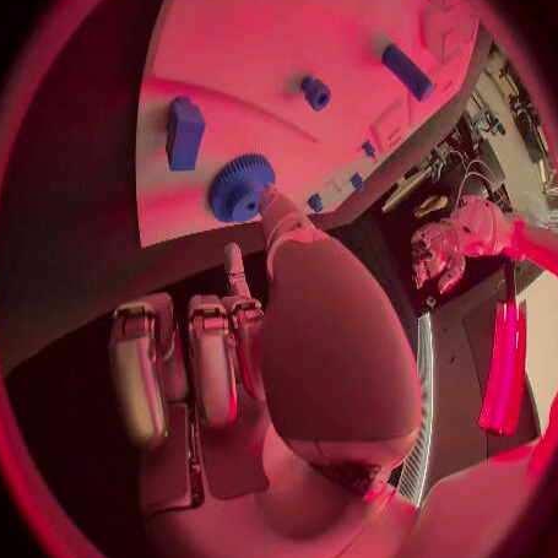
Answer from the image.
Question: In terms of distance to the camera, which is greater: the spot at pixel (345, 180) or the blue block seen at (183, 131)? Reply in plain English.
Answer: The more distant is the spot at pixel (345, 180).

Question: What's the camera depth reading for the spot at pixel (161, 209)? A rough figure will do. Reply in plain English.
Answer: 103mm.

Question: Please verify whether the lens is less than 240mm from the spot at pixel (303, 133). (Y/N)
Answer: Y.

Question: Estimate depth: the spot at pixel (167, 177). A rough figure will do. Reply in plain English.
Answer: 87mm, roughly.

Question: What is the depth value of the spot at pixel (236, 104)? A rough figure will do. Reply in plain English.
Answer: 73mm.

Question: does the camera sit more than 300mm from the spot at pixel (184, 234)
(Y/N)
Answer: N.

